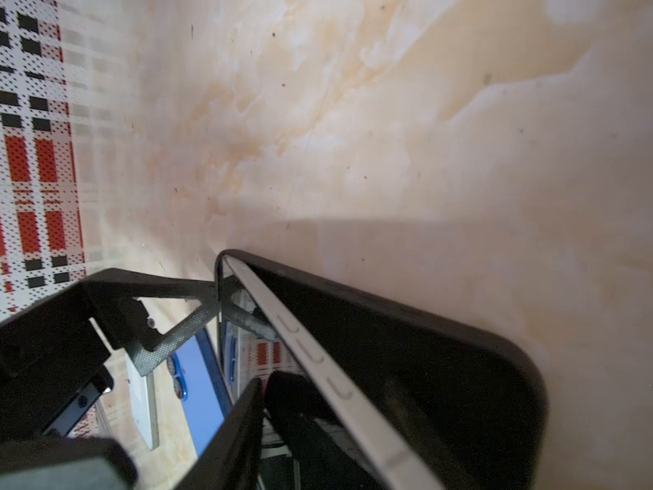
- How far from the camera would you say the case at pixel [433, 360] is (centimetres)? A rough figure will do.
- 8 cm
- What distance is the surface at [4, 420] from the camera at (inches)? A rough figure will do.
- 4 in
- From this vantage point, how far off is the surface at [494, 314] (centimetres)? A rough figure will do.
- 8 cm
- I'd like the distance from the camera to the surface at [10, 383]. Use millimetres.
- 117 mm
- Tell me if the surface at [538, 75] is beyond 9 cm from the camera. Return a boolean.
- false
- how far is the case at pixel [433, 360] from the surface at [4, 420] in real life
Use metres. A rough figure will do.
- 0.17 m
